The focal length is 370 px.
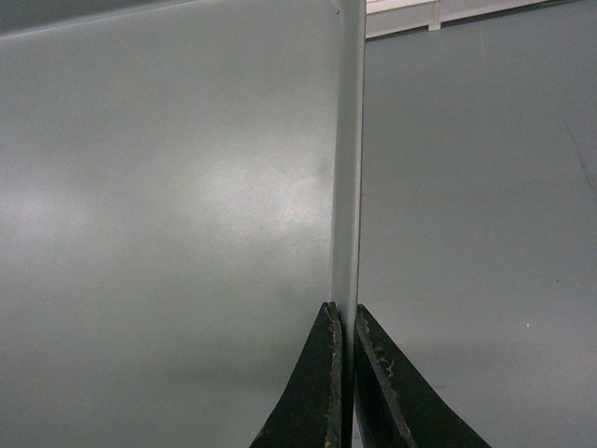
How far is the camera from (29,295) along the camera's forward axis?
13.4 cm

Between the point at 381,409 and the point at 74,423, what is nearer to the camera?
the point at 381,409

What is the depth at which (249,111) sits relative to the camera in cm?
12.8

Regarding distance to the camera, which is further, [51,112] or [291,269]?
[51,112]

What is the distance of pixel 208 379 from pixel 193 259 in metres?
0.036

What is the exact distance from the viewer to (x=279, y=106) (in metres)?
0.126

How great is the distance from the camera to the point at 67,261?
0.132 meters

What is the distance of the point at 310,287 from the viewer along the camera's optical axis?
109mm

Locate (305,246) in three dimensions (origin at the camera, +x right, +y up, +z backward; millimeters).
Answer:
(0, -4, -112)

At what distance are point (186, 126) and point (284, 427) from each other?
107 millimetres

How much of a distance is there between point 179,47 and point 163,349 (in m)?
0.110

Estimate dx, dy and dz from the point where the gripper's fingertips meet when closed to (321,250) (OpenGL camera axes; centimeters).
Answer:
(-0.4, 1.7, -1.0)

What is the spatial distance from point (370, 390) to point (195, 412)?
0.060 metres

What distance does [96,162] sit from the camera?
138 millimetres

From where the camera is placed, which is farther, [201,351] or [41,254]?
[41,254]

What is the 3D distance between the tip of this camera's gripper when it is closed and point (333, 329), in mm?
17

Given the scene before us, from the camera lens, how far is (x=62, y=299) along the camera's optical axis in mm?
129

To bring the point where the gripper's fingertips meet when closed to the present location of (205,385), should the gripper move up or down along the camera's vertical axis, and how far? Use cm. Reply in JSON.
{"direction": "down", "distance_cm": 2.2}

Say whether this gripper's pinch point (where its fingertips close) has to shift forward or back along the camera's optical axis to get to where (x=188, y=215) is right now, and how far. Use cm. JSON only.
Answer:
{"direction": "forward", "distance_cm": 2.3}

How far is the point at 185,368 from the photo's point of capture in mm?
113

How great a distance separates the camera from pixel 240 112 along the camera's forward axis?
0.129m

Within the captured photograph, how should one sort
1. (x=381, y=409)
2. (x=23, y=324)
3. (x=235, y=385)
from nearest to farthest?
(x=381, y=409) < (x=235, y=385) < (x=23, y=324)

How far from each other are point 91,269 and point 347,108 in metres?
0.101

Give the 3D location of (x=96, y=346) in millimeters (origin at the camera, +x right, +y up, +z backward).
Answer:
(-68, -37, -122)

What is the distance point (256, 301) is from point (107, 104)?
0.324 feet

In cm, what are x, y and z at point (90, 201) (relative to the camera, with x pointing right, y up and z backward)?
(-7.7, 1.1, -13.5)

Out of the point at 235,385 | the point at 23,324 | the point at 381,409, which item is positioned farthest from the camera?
the point at 23,324
